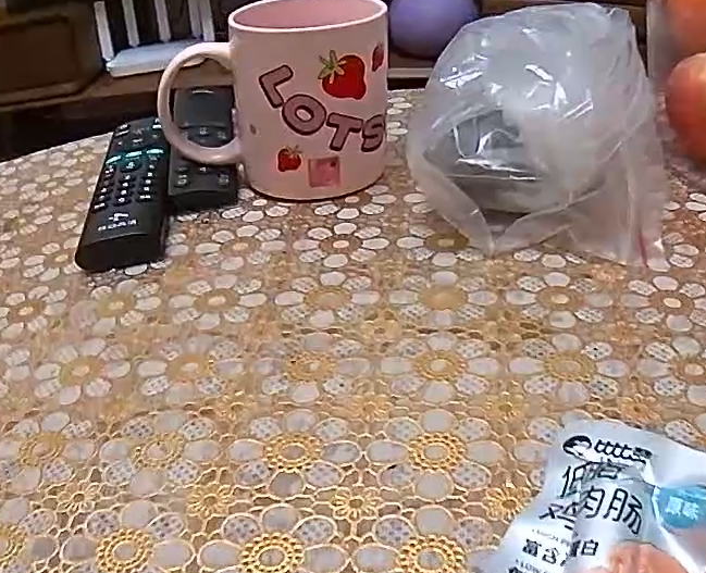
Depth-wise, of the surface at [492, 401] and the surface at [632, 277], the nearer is the surface at [492, 401].
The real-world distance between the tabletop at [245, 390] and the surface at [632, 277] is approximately 17.7 cm.
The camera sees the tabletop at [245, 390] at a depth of 30.7 cm.
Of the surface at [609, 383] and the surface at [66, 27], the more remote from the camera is the surface at [66, 27].
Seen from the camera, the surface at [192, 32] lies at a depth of 178.6 cm.
